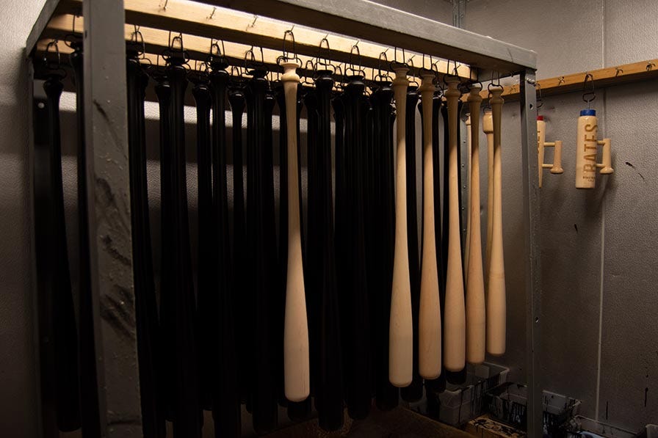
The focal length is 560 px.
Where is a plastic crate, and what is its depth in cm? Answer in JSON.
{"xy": [517, 405], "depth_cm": 199.5}
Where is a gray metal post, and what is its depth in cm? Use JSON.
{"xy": [531, 250], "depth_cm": 148.1}
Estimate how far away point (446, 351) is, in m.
1.35
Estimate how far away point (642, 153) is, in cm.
194.5
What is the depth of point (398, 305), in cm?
125.6
